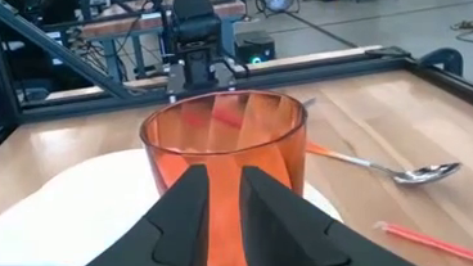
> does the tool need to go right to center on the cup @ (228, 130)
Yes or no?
yes
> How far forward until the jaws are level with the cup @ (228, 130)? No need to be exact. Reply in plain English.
Along the gripper's pointing direction, the cup @ (228, 130) lies ahead of the fingertips by 0.11 m.
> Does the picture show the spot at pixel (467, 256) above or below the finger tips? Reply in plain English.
The spot at pixel (467, 256) appears below the finger tips in the picture.
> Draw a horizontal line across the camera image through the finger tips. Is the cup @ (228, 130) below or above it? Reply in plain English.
The cup @ (228, 130) appears above the finger tips in the camera image.
